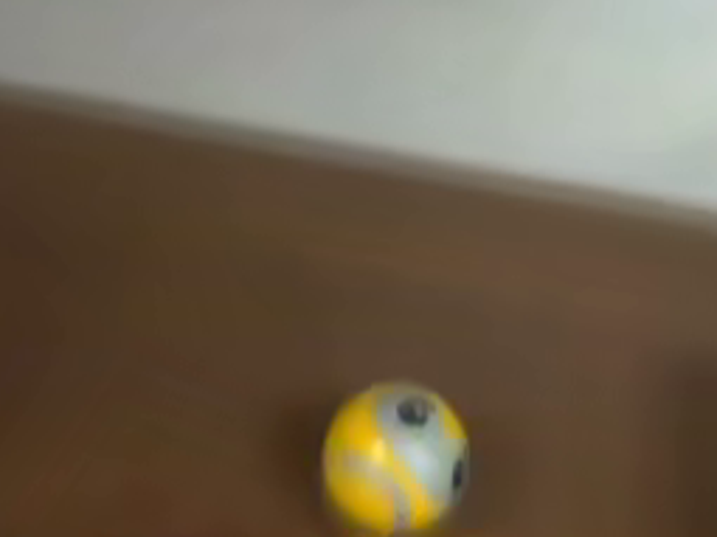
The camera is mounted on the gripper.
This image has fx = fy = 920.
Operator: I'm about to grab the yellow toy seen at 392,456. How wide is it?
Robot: approx. 5.5 cm
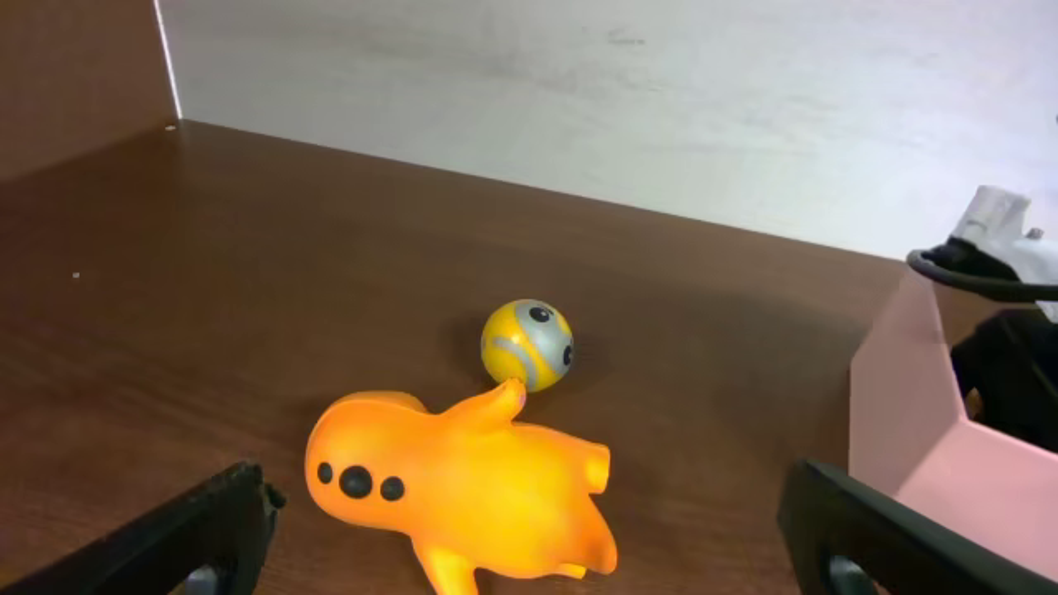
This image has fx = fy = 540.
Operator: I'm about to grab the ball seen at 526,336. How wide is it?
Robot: approx. 5.4 cm
